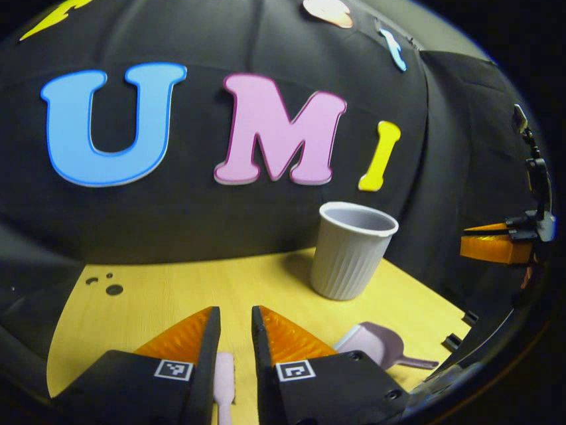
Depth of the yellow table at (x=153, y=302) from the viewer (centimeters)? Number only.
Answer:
35.9
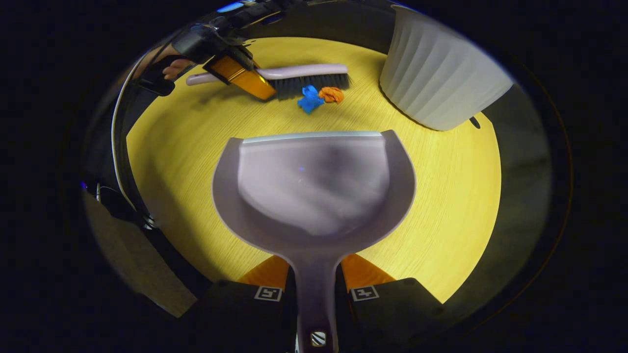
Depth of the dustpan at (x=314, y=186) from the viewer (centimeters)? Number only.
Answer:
17.9
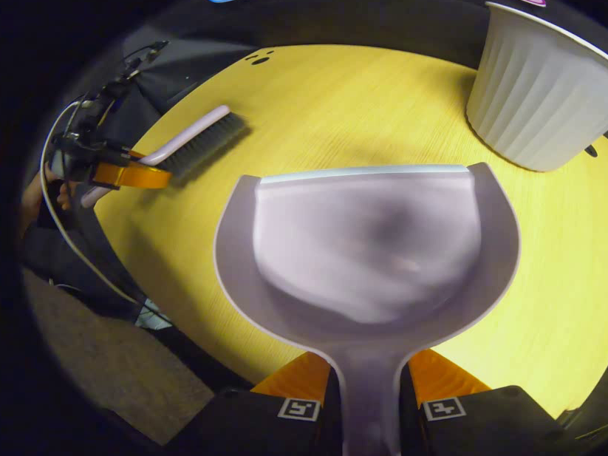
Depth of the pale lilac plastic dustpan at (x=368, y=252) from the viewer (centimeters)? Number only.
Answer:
16.9
